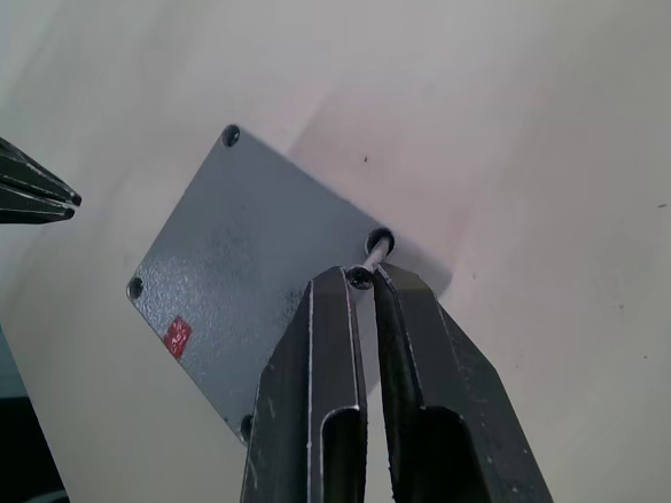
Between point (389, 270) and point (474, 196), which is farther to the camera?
point (474, 196)

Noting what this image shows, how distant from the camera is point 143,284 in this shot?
5.99 inches

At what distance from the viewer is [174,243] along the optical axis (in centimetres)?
14.7

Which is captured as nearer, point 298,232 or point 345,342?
point 345,342

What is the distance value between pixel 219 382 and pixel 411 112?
5.21 inches

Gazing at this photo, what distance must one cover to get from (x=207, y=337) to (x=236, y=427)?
27 millimetres

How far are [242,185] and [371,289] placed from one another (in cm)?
5.7

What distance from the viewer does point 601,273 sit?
0.469 feet

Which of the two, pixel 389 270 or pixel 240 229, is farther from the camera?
pixel 240 229

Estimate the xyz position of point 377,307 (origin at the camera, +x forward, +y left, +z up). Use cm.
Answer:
(8.3, -0.8, -1.0)

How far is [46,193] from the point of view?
0.151m

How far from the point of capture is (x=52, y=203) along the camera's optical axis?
0.494 feet

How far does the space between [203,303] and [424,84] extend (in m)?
0.128

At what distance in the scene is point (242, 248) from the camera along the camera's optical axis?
0.135 meters

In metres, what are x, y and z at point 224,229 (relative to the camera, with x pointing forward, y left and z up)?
(0.139, 0.035, 0.007)

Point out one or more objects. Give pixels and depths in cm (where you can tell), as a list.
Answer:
- thin silvery screw (372, 257)
- lid (252, 270): 13.1 cm

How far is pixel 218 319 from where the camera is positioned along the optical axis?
0.131m

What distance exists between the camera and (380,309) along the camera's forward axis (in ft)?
0.264
